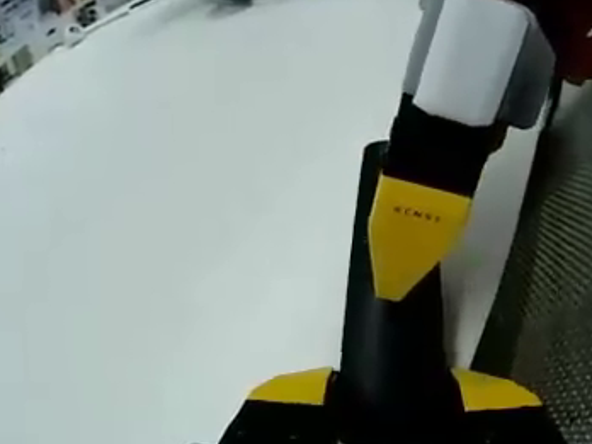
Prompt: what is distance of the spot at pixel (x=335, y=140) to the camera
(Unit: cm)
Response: 21.8

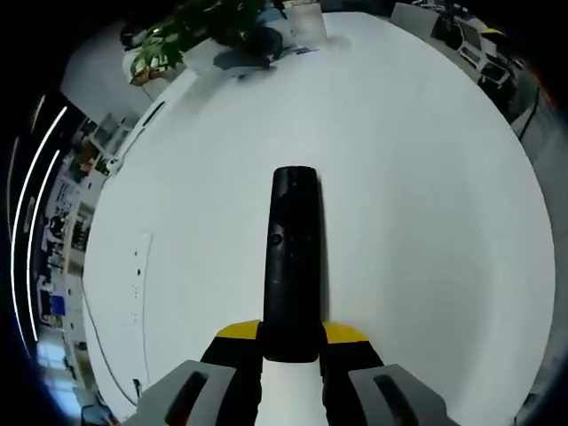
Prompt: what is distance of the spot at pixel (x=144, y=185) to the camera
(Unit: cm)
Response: 27.0

